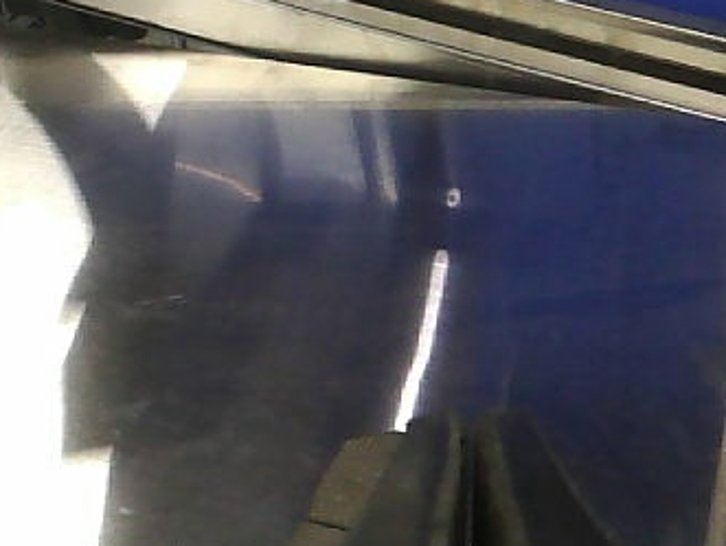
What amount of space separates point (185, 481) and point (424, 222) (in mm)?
194

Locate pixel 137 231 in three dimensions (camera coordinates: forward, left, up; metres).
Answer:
(0.572, 0.116, 0.022)

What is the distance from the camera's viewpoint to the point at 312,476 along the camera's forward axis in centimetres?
42.7

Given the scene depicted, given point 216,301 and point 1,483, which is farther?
point 216,301

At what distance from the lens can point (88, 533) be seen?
0.416 meters

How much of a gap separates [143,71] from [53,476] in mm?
354

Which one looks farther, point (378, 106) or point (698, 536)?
point (378, 106)

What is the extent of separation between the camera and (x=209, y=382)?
47.5 cm

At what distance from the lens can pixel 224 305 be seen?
0.517 m

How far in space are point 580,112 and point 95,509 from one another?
36.4 centimetres

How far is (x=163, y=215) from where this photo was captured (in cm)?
58.4

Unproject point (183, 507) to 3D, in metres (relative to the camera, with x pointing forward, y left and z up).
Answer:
(0.421, 0.067, -0.088)

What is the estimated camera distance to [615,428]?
1.422ft

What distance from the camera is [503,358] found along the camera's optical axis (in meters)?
0.472

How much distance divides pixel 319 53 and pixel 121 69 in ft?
0.425

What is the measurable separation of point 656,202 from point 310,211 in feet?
0.600

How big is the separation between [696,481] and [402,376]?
0.428 ft

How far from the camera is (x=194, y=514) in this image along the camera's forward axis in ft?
1.375

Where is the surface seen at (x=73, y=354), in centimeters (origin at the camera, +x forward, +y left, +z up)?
(49.8, 12.7, -3.6)

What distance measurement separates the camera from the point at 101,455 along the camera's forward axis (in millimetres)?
447

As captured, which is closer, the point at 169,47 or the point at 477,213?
the point at 477,213

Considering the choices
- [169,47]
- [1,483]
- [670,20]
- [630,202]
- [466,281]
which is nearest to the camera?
[1,483]

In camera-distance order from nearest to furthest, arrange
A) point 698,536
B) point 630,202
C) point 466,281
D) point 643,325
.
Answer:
1. point 698,536
2. point 643,325
3. point 466,281
4. point 630,202
